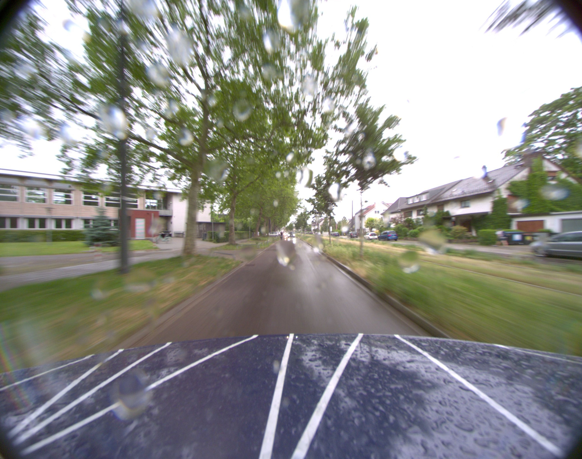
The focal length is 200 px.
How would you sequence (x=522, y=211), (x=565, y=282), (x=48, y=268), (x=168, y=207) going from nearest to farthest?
(x=565, y=282) < (x=48, y=268) < (x=522, y=211) < (x=168, y=207)

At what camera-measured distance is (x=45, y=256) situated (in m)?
13.6

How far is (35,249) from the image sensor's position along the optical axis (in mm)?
15725

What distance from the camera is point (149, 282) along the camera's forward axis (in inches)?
248

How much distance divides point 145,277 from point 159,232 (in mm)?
25166

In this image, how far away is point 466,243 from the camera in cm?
2439

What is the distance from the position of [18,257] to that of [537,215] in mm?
44176

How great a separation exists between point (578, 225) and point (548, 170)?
33.1 feet

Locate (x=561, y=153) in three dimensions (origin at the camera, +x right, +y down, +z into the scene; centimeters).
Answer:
(4320, -1264, 3284)

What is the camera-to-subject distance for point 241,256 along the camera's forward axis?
1354 cm

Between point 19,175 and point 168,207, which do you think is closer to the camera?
point 19,175

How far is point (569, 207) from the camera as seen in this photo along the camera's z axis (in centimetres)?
2442

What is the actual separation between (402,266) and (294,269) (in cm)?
430

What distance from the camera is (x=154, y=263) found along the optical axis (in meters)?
9.53

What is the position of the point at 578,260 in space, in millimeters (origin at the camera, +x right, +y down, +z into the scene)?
(16438, 1678, 11735)

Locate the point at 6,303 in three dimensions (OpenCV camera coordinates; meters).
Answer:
(-6.25, 1.56, 4.47)

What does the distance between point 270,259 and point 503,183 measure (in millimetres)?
30410

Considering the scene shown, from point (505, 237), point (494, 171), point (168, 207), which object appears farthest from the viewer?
point (168, 207)

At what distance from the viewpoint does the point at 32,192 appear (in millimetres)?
31296

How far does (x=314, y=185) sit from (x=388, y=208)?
192 ft

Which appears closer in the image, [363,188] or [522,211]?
[363,188]

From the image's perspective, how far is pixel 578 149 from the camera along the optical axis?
32086 mm
